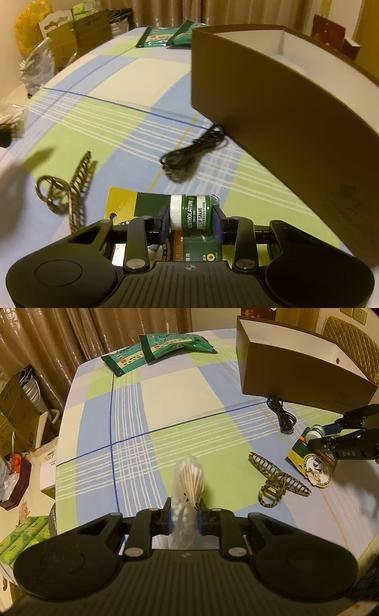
does the camera sit more than 3.7 centimeters from the spot at 280,253
Write 1 for yes and 0 for no.
1
Let me know the depth of the spot at 149,52. Use cm.
41.7 centimeters.
The spot at 289,72 from the brown box at 279,111, distance, in cm?
4.4 centimeters.
Tell me the distance from the viewpoint to the brown box at 279,111. Use cm.
16.6 centimeters.
How much distance separates the camera from the spot at 171,6, in cm?
108.8 centimeters.
Which is farther away in this picture, the spot at 289,72 or the spot at 265,140?
The spot at 265,140.
What is the direct line distance between the spot at 265,140 and the spot at 133,165, in cm?
15.4 centimeters.
Is the distance from the camera to the spot at 174,291 smaller than the distance from the camera to the spot at 133,165? Write 1 for yes and 0 for no.
1
